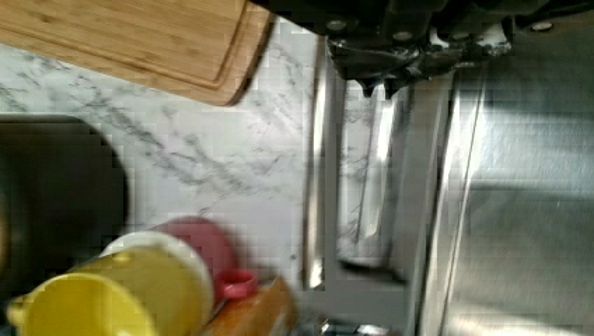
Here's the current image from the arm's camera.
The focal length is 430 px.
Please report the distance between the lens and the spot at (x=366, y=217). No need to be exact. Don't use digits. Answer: four hundred six millimetres
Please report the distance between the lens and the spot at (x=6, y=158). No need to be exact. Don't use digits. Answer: three hundred thirty-five millimetres
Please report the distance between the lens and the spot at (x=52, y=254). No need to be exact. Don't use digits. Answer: three hundred sixty-eight millimetres
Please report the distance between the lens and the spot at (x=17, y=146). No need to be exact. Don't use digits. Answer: three hundred fifty-two millimetres
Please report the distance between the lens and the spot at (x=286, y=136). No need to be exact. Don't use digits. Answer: four hundred thirty millimetres
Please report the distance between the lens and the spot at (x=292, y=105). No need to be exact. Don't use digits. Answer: four hundred twenty-five millimetres
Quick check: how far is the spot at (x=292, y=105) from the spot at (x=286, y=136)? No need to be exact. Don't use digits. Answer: thirty-one millimetres
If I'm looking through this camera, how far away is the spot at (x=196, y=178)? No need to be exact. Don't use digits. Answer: four hundred fifty-two millimetres
